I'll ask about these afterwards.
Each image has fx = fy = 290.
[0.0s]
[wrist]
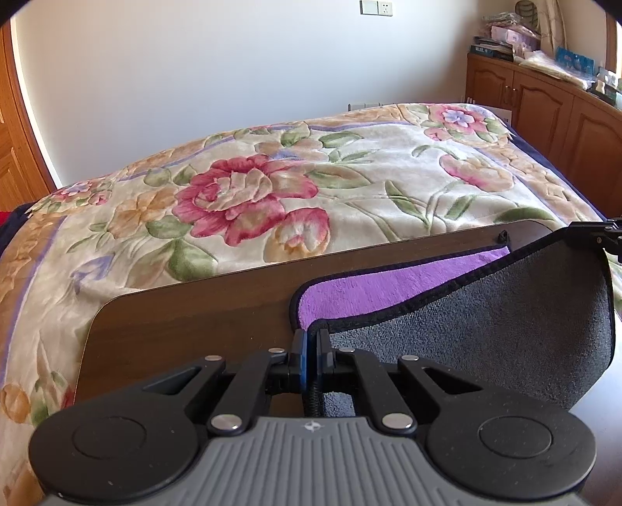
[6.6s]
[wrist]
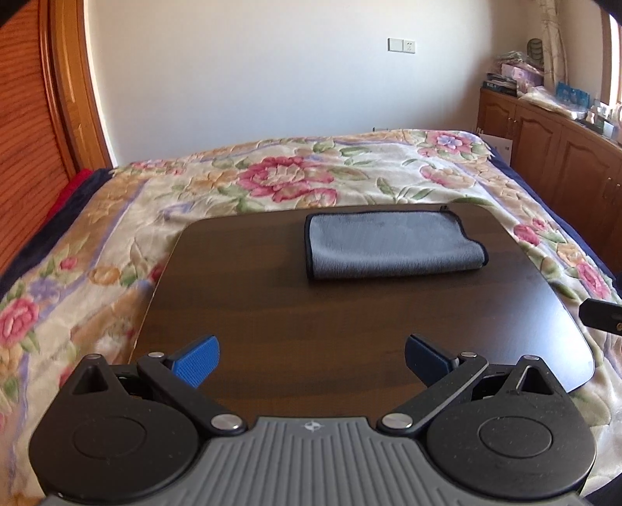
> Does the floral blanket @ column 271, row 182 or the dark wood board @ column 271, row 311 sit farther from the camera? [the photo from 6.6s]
The floral blanket.
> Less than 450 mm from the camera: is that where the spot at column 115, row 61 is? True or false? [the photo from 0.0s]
False.
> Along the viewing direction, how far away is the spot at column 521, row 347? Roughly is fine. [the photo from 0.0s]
171 mm.
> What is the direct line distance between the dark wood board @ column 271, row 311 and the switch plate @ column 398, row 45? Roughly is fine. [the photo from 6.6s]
1696 mm.
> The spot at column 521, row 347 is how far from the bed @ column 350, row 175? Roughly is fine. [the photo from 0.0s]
402 mm.
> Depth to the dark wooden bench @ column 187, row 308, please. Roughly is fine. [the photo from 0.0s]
290 mm.
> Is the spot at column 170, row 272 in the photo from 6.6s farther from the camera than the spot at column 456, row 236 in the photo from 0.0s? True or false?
True.
